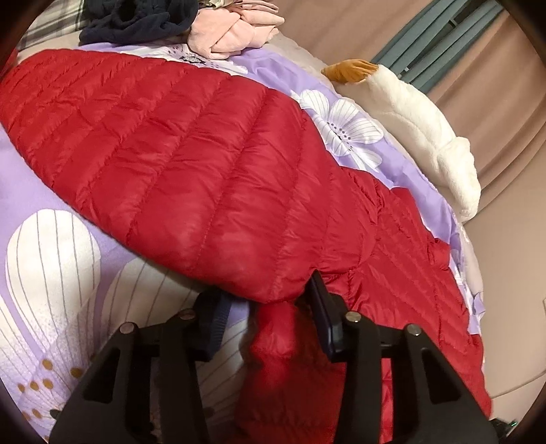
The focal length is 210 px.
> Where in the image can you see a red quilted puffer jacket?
[191, 164]
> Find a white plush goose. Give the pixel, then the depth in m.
[419, 136], 0.38 m
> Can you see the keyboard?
no
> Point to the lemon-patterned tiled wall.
not in view
